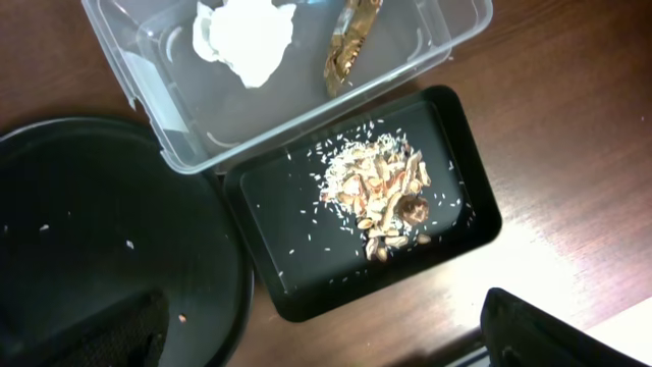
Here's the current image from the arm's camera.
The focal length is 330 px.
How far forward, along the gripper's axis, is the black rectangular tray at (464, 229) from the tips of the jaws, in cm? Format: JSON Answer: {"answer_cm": 27.3}
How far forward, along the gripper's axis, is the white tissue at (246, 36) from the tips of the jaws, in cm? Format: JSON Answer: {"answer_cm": 27.5}
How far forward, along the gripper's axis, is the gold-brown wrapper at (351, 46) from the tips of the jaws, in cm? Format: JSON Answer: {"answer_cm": 31.3}
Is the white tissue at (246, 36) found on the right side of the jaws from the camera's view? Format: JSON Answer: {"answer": false}
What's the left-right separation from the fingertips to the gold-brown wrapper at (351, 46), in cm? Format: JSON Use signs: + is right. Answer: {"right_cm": 2.9}
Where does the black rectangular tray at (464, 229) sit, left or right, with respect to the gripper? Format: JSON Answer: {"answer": "right"}
